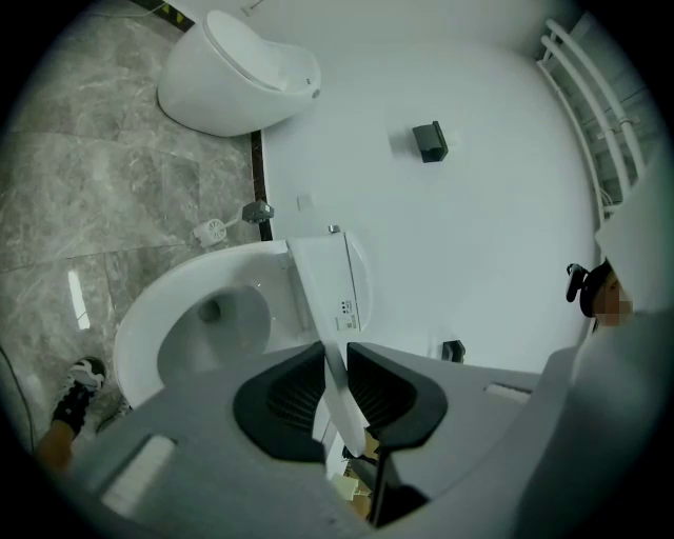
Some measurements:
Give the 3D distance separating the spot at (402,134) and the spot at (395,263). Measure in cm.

Roughly 72.6cm

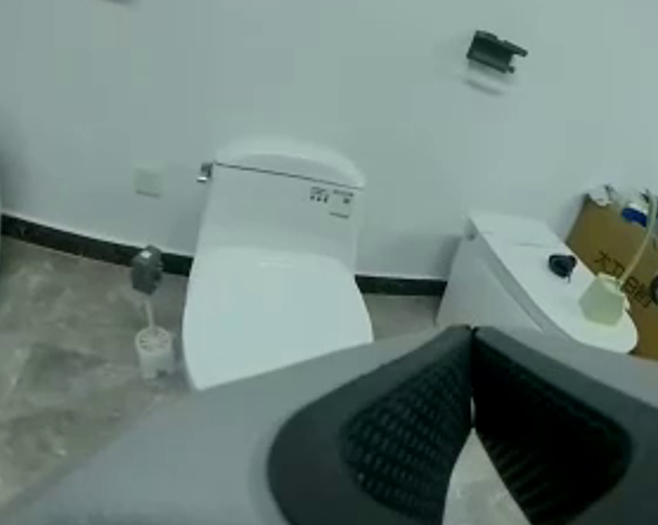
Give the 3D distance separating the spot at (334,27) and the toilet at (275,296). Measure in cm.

Roughly 77.4cm

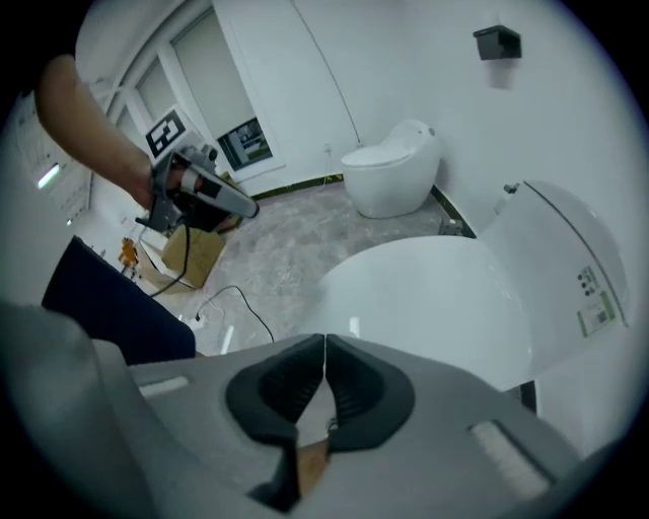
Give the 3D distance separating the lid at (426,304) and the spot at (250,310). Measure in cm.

Roughly 94.8cm

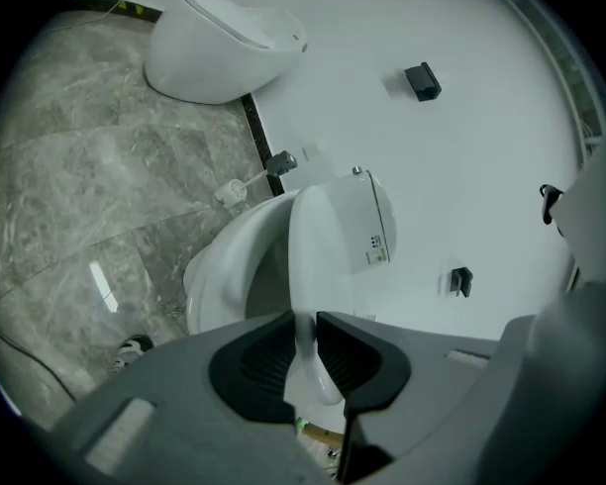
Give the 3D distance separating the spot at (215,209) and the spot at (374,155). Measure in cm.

Roughly 84.0cm

